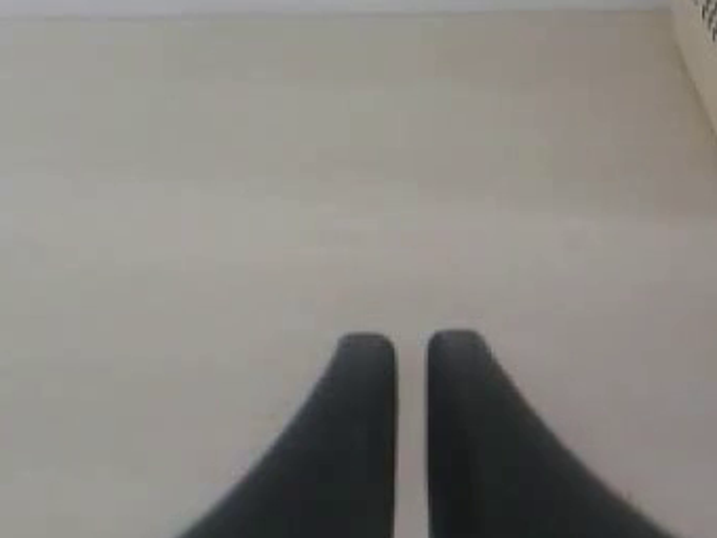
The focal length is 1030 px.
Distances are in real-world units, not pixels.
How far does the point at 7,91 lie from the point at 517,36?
1.002 feet

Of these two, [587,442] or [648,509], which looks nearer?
[648,509]

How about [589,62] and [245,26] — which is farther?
[245,26]

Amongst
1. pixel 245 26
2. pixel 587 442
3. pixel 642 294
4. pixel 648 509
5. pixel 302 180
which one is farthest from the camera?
pixel 245 26

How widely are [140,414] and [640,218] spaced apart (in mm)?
227

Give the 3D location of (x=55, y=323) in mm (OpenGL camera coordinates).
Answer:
(-122, -21, -433)

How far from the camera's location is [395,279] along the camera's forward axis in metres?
0.436

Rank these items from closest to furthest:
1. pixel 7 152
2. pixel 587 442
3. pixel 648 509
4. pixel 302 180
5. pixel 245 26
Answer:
pixel 648 509 → pixel 587 442 → pixel 302 180 → pixel 7 152 → pixel 245 26

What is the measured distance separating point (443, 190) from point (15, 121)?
9.93 inches

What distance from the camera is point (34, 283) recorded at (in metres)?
0.458

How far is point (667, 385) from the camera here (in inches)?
14.70

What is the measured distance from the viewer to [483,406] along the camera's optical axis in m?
0.097

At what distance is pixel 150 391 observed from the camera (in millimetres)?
396

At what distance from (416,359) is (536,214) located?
35.8 centimetres

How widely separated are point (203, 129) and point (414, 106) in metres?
0.114

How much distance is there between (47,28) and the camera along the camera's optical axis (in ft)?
2.263

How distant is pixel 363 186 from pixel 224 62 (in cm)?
17.5

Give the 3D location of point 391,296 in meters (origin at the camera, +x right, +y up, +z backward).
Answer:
(0.013, -0.011, -0.428)

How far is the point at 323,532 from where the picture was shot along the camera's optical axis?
0.249 ft

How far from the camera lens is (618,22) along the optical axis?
24.72 inches

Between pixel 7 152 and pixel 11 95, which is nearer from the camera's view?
pixel 7 152

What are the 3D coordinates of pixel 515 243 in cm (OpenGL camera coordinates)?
(6.8, 1.1, -44.9)

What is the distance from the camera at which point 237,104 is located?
57.7 centimetres
